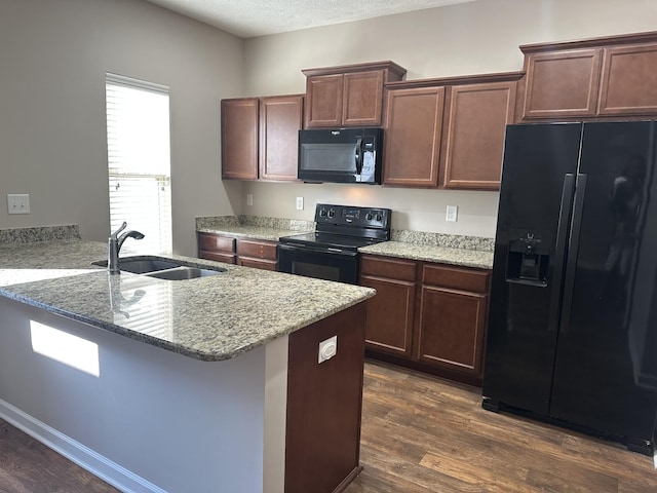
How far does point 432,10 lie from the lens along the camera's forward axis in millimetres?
3408

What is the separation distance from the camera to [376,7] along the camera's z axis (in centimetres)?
344

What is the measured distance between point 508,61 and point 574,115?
2.56ft

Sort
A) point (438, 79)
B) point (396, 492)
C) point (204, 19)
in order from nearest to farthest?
1. point (396, 492)
2. point (438, 79)
3. point (204, 19)

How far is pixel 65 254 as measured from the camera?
260 centimetres

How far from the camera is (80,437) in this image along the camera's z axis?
2080 mm

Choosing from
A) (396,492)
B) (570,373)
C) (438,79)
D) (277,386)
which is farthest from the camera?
(438,79)

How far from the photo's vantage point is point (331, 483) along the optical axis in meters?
1.91

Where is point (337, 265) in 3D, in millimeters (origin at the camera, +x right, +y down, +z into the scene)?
(66, 144, 3389)

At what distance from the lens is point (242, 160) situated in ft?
13.8

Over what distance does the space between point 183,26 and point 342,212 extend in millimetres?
2065

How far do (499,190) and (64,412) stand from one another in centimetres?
269

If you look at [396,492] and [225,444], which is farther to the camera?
[396,492]

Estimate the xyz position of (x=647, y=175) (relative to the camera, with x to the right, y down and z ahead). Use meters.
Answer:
(1.57, -0.35, 2.21)

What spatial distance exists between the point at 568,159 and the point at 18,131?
326 cm

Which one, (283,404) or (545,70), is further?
(545,70)

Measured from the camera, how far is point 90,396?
1984mm

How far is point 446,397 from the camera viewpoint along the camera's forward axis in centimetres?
291

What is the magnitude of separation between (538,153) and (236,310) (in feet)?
6.10

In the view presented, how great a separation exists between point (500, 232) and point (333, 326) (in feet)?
4.40

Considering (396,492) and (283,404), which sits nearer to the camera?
(283,404)

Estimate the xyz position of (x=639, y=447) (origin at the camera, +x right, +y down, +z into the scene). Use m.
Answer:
(1.66, 1.07, 2.40)

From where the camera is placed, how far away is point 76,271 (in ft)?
7.07
